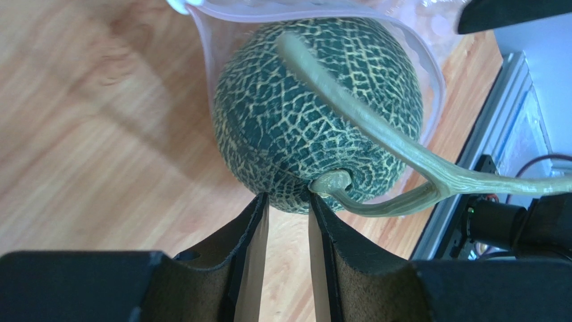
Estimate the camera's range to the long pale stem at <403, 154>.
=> The picture puts the long pale stem at <403, 154> at a depth of 9.6 centimetres.
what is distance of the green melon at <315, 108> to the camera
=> The picture puts the green melon at <315, 108> at a depth of 12.6 centimetres.
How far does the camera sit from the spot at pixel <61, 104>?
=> The depth of the spot at pixel <61, 104> is 15.8 centimetres.
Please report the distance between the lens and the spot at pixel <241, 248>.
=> The picture puts the spot at pixel <241, 248> at a depth of 7.8 centimetres.
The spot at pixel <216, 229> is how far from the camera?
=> The camera depth at the spot at pixel <216, 229> is 21.6 centimetres.
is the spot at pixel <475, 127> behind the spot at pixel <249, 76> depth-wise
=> yes
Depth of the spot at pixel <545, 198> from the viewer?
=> The spot at pixel <545, 198> has a depth from the camera of 34.8 centimetres.
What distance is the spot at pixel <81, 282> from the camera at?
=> Looking through the camera, the spot at pixel <81, 282> is about 3.1 centimetres away.
